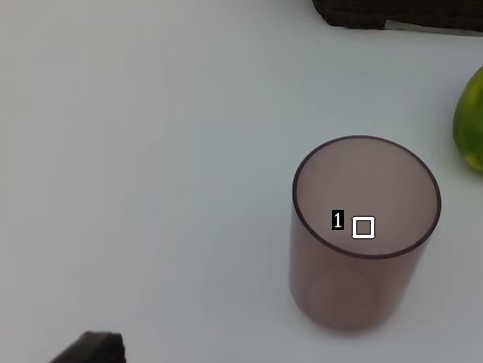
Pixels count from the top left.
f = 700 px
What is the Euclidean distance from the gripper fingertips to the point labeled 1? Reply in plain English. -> Straight-line range from the fingertips to the point labeled 1: 10.3 in.
